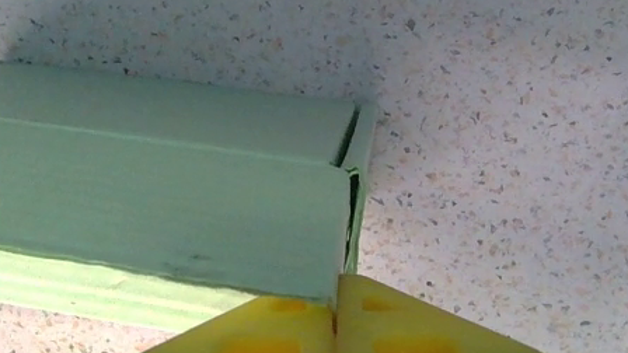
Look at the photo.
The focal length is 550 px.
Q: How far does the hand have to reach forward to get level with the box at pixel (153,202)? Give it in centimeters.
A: 1.1 centimeters
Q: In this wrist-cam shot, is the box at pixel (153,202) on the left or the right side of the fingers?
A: left
